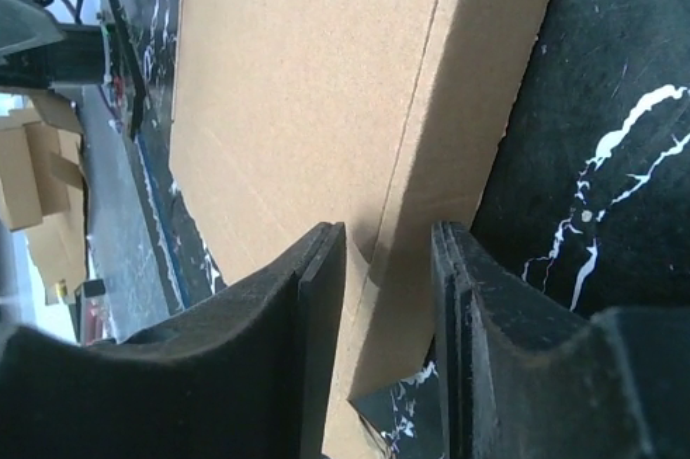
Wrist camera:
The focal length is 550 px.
claw tip to the cardboard at pixel 353,49 distance (m):
0.050
